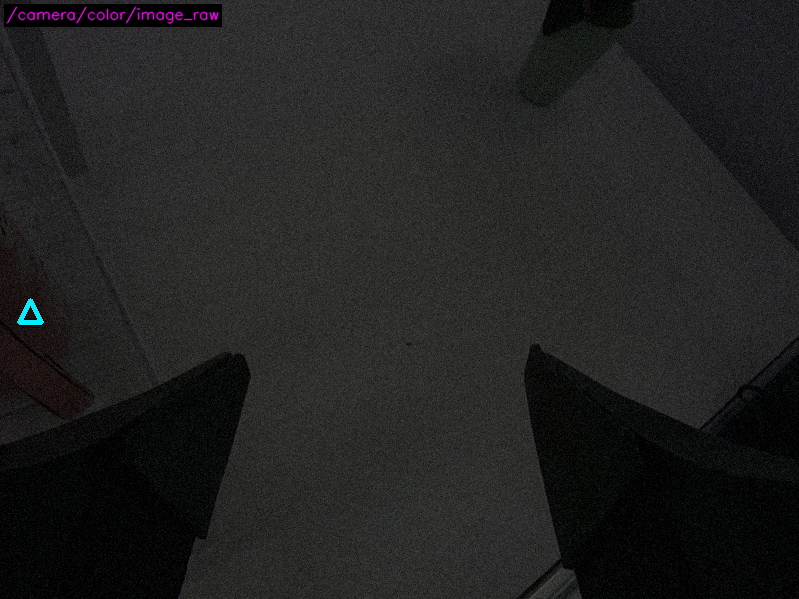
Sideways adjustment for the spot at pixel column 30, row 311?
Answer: 7.2 inches left.
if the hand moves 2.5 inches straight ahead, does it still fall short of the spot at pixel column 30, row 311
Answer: Yes.
